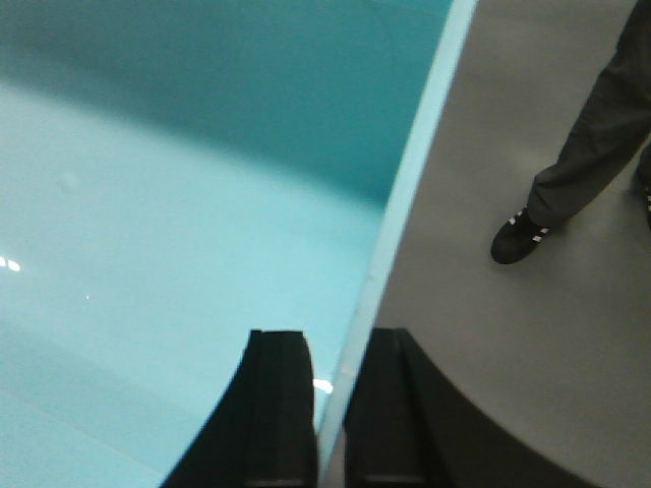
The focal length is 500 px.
Operator: Quick one: the surface at 539,446 or the surface at 309,359, which is farther out from the camera?
Robot: The surface at 539,446
Operator: Quick one: the surface at 107,429 or the surface at 552,458, which is farther out from the camera?
Robot: The surface at 552,458
Operator: What's the depth of the surface at 473,400 in this frame?
Robot: 45.1 inches
Operator: If I'm looking through this camera, how far away is the surface at 581,355?
Robot: 46.8 inches
